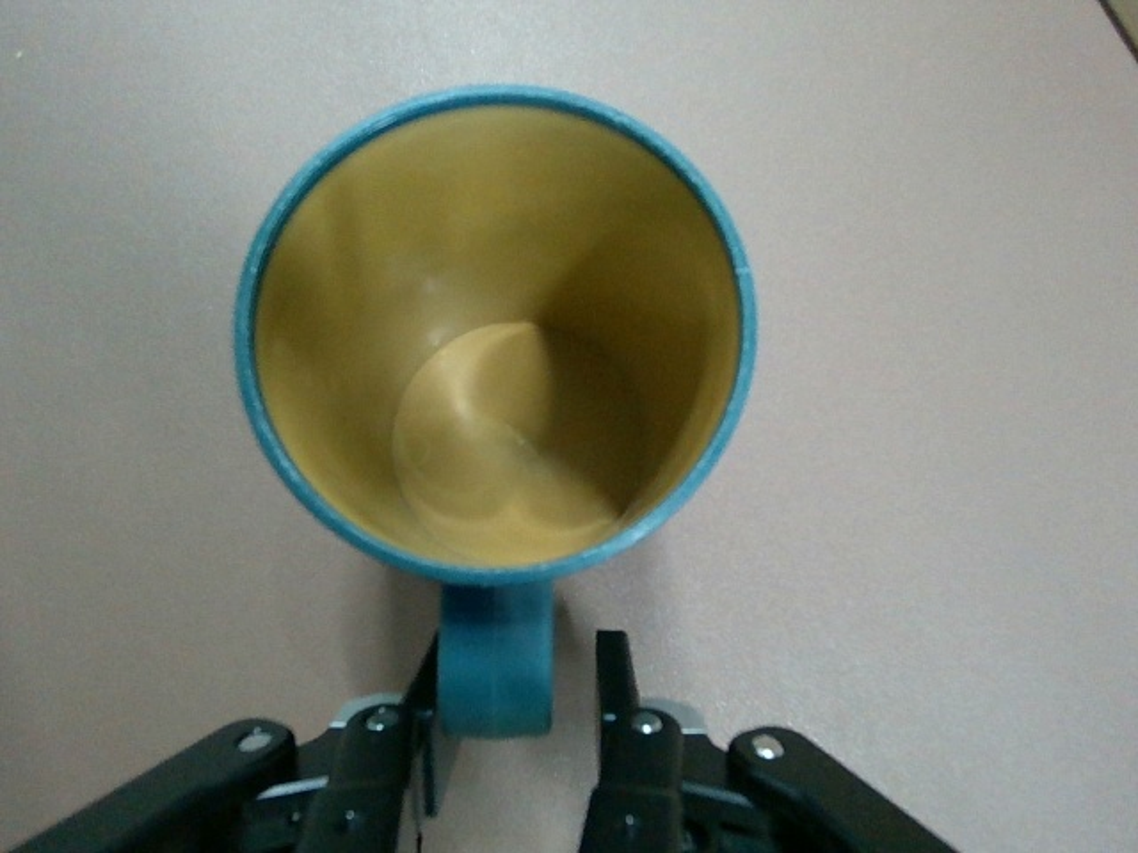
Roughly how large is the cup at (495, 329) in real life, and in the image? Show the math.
Real size ≈ 8.1 cm
Opposite edges: (359, 548), (629, 118)
Apparent size = √((629 − 359)² + (548 − 118)²) = 508 px
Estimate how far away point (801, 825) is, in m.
0.10
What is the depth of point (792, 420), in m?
0.20
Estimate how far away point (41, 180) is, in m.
0.21
